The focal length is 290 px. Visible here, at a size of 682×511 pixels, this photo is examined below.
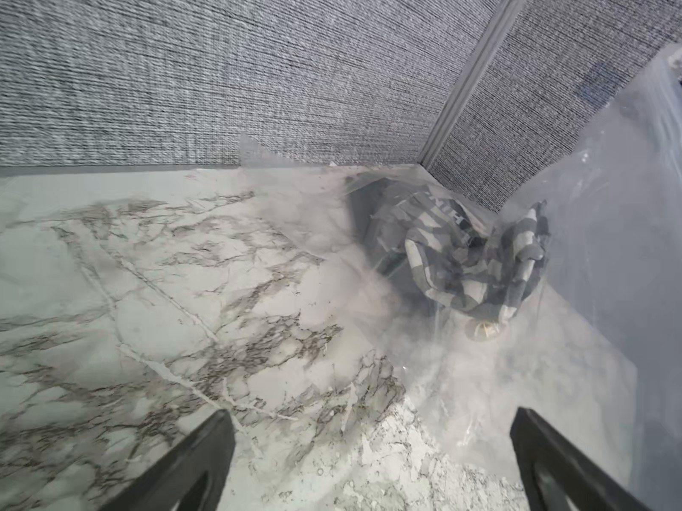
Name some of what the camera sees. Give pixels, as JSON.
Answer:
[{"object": "shirt", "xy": [474, 265]}]

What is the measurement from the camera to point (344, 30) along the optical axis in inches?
18.86

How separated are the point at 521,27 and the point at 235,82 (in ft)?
2.148

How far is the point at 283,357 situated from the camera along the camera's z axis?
1.008ft

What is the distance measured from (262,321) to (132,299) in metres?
0.120

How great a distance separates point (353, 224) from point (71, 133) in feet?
1.225

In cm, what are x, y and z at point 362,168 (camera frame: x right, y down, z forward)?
(5.3, -18.7, 66.1)

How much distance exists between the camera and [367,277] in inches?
16.87

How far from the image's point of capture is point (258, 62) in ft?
1.443

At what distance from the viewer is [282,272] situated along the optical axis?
380 millimetres

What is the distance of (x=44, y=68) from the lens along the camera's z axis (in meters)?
0.329

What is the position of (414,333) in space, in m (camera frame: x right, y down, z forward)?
(0.105, 0.103, 0.390)

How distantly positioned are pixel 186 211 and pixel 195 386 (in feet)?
0.711

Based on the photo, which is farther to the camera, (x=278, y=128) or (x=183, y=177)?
(x=278, y=128)

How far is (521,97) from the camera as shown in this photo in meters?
0.657

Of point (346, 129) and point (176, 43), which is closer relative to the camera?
point (176, 43)

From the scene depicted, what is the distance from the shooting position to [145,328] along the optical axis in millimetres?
282

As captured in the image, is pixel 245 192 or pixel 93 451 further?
pixel 245 192
